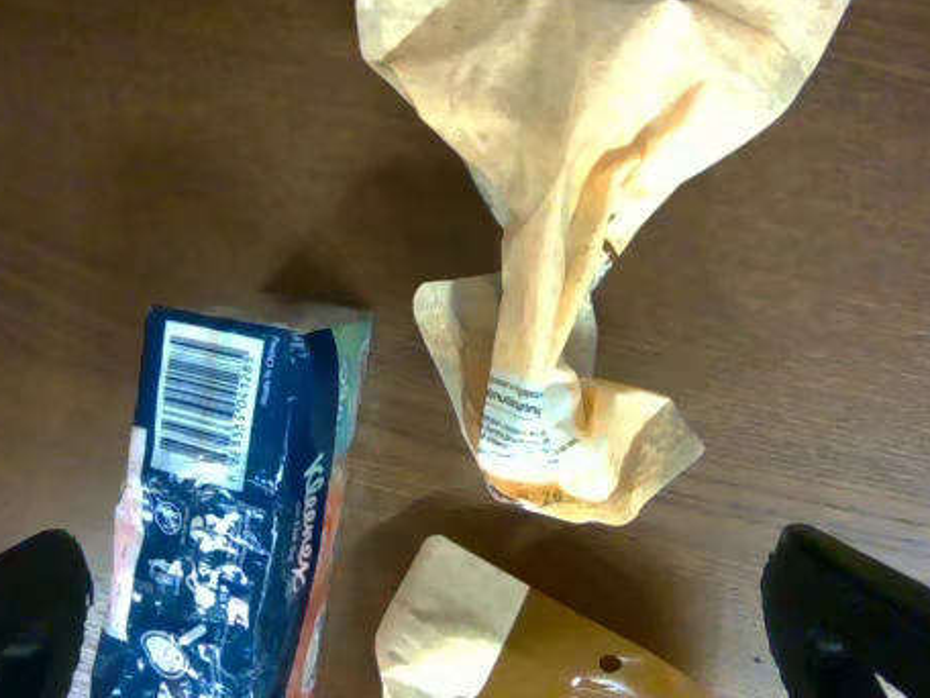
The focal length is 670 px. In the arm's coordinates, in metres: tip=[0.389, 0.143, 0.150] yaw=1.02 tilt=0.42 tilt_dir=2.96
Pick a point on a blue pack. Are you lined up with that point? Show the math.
Blue pack: pixel (247, 399)
Spot straight below the gripper: (495, 431)
Gap right in the image ~ -0.070 m
Gap up in the image ~ 0.007 m
Image right, in the arm's axes = (cos(yaw), sin(yaw)) = (cos(1.02), sin(1.02)) = (0.523, 0.852)
Image up, in the arm's axes = (-sin(yaw), cos(yaw)) = (-0.852, 0.523)
Move = gap right * image right + gap up * image up = -0.070 * (0.523, 0.852) + 0.007 * (-0.852, 0.523) = (-0.043, -0.056) m
Goal = tip + move = (0.389, 0.143) + (-0.043, -0.056) = (0.346, 0.087) m
Distance to move = sqrt((-0.043)**2 + (-0.056)**2) = 0.071 m
Lined up (within 0.02 m)? 0.071 >= 0.02, so no
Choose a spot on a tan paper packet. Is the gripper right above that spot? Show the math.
Tan paper packet: pixel (592, 78)
Spot straight below the gripper: (495, 431)
Gap right in the image ~ 0.025 m
Gap up in the image ~ 0.100 m
Image right, in the arm's axes = (cos(yaw), sin(yaw)) = (cos(1.02), sin(1.02)) = (0.523, 0.852)
Image up, in the arm's axes = (-sin(yaw), cos(yaw)) = (-0.852, 0.523)
Move = gap right * image right + gap up * image up = 0.025 * (0.523, 0.852) + 0.100 * (-0.852, 0.523) = (-0.072, 0.074) m
Goal = tip + move = (0.389, 0.143) + (-0.072, 0.074) = (0.317, 0.217) m
Distance to move = sqrt((-0.072)**2 + 0.074**2) = 0.103 m
Lined up (within 0.02 m)? 0.103 >= 0.02, so no
